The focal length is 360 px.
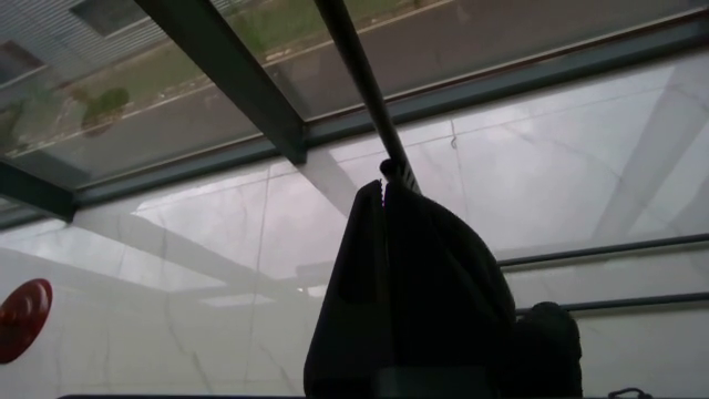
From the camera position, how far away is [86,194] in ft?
5.566

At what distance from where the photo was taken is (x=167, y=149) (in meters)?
1.470

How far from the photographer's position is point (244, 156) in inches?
56.20

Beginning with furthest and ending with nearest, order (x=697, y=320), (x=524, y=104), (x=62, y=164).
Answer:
(x=62, y=164) > (x=524, y=104) > (x=697, y=320)

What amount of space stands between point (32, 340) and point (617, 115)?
2.335 meters

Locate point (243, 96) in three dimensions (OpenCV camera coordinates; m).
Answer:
(-0.316, -0.303, 1.068)

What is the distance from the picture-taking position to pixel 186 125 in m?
1.352

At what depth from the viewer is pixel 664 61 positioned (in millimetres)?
1009

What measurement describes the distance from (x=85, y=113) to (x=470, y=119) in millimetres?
1332

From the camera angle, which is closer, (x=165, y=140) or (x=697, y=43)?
(x=697, y=43)

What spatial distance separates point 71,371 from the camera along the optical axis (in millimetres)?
1418

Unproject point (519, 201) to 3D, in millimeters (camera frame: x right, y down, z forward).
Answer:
(481, 5, 1025)

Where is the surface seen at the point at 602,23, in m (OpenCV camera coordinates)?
(0.712, -0.495, 1.009)

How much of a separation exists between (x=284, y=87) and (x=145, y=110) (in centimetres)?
51.8

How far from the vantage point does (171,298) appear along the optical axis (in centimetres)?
136.7

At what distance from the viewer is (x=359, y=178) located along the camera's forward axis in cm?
124.8

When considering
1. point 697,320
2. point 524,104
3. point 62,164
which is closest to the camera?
point 697,320

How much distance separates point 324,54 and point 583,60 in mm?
763

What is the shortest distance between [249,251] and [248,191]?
243 mm

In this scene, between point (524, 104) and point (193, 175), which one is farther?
point (193, 175)

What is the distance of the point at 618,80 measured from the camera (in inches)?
40.76

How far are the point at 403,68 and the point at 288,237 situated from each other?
683mm

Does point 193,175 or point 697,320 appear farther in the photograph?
point 193,175
